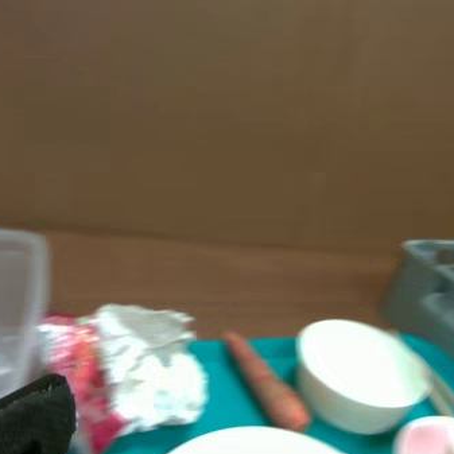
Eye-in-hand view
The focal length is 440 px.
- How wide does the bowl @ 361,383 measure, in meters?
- 0.117 meters
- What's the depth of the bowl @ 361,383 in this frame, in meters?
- 0.409 meters
